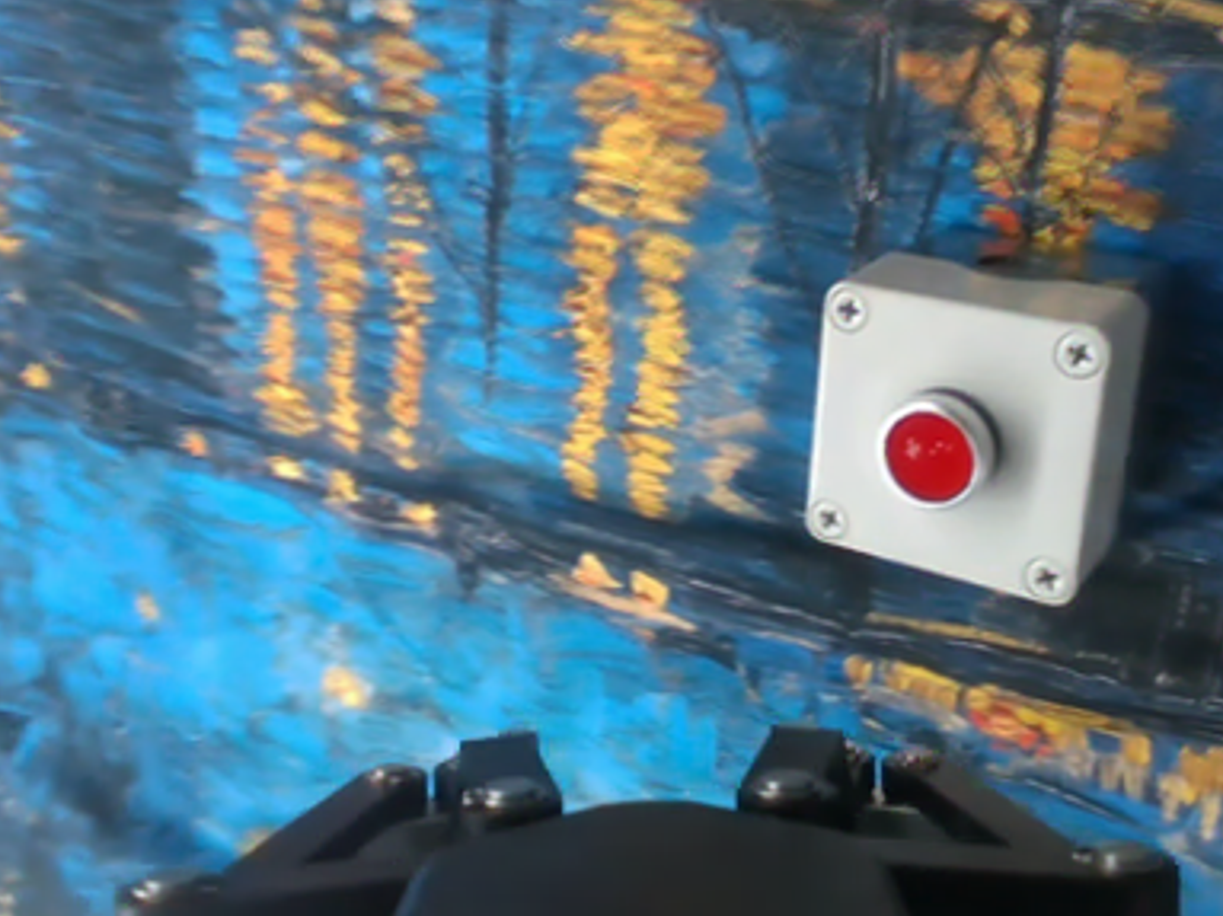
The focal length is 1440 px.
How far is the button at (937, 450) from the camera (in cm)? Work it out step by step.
Physical size ≈ 2.8 cm
Opposite edges: (882, 450), (994, 450)
Size in pixels = 994 - 882 = 112 px
Depth = focal length · physical size / size in pixels = 1440 · 2.8 / 112 = 36.0 cm
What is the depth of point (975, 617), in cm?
47.7
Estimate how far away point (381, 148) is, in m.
0.550
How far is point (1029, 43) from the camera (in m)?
0.419
